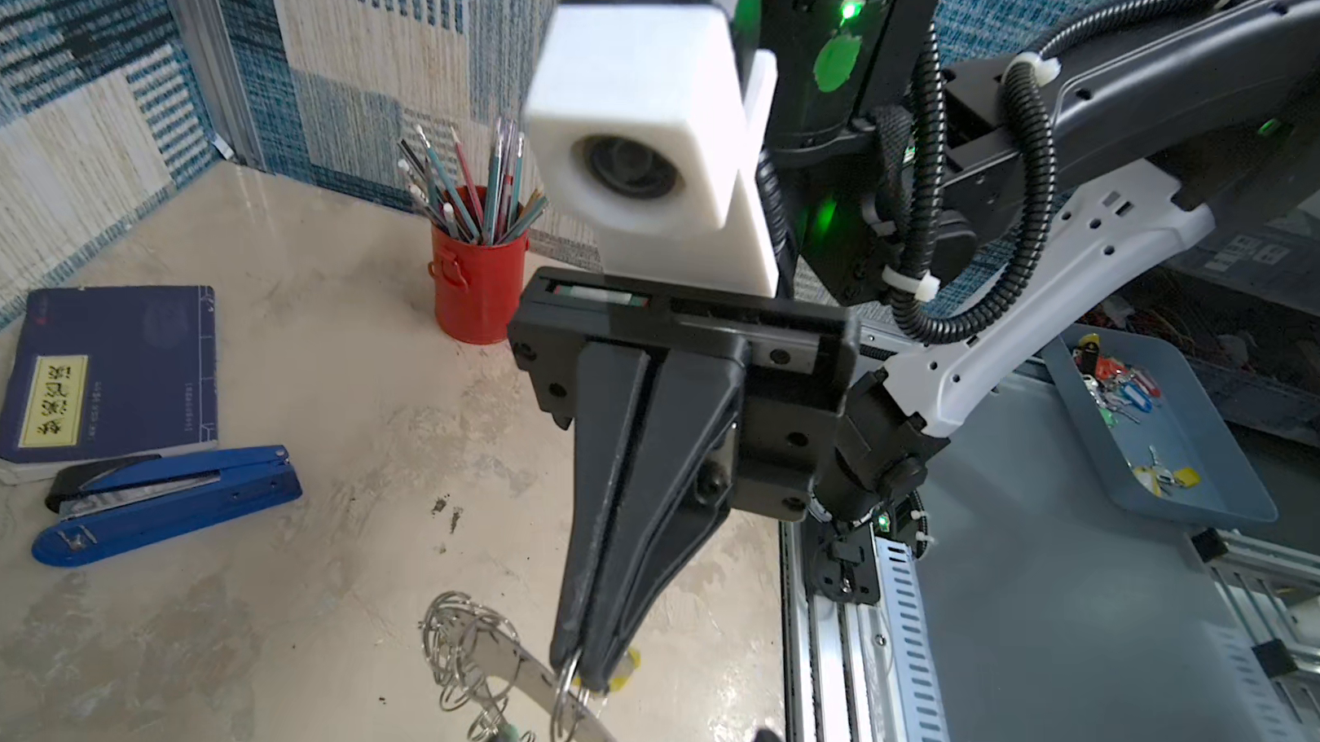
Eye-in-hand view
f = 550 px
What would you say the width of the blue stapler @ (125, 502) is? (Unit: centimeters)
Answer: around 6.0 centimeters
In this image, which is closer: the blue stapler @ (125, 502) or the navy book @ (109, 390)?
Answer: the blue stapler
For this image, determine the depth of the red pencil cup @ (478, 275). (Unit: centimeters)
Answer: around 52.3 centimeters
